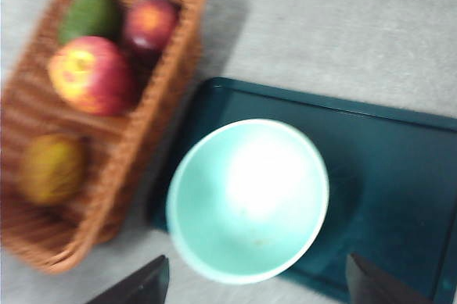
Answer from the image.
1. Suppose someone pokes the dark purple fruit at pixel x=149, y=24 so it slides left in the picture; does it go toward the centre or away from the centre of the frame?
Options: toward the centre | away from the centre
away from the centre
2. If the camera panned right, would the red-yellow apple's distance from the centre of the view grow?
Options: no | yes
yes
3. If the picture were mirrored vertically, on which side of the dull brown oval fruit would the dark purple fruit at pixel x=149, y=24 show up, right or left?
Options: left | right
right
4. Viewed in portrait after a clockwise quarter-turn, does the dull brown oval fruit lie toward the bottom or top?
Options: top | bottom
top
